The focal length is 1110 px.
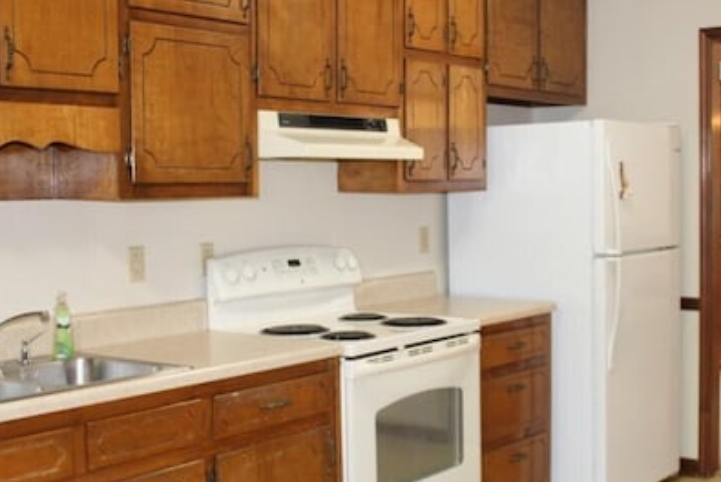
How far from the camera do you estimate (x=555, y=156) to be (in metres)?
4.45

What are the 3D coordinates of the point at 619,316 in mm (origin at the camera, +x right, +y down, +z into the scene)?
(1048, 306, 4445)

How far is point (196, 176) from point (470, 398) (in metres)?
1.32

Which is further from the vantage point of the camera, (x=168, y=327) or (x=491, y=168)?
(x=491, y=168)

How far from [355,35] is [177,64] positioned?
858mm

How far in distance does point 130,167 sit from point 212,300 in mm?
746

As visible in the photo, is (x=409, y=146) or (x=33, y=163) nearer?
(x=33, y=163)

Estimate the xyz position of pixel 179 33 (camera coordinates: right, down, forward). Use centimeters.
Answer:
(-52, -60, 326)

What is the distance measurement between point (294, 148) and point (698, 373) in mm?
2448

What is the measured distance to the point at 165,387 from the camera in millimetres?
2861

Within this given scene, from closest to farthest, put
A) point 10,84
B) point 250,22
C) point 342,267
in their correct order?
point 10,84 → point 250,22 → point 342,267

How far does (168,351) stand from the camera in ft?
10.8

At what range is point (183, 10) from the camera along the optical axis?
10.7 ft

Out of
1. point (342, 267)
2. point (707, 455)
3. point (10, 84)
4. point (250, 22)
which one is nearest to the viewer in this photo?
point (10, 84)

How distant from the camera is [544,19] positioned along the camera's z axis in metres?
4.94

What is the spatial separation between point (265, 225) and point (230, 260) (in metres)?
0.28

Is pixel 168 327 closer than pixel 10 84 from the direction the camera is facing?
No

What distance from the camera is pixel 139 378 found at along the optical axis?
9.26 ft

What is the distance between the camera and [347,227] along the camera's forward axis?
4406 mm

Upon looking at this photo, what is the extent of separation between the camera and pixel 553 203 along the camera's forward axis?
4.47 metres

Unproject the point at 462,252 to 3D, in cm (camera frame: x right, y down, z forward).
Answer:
(44, 5, 480)

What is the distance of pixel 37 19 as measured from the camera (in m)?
2.88

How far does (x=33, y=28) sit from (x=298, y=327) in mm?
1414
